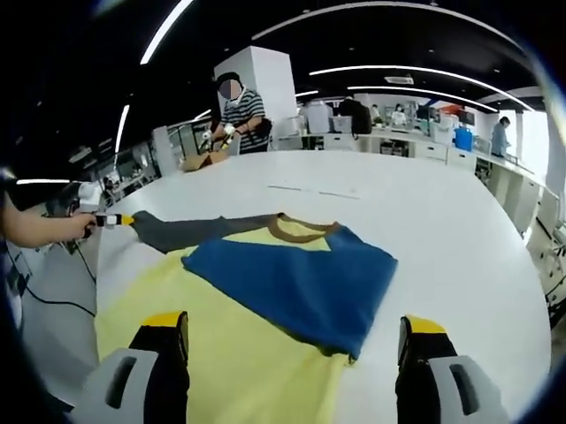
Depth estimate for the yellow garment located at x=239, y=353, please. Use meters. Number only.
0.15
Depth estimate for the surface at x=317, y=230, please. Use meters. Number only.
0.31
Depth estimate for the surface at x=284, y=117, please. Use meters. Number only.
2.86
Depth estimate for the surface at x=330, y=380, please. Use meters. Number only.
0.11
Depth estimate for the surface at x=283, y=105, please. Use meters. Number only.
2.79
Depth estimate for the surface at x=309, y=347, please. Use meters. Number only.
0.15
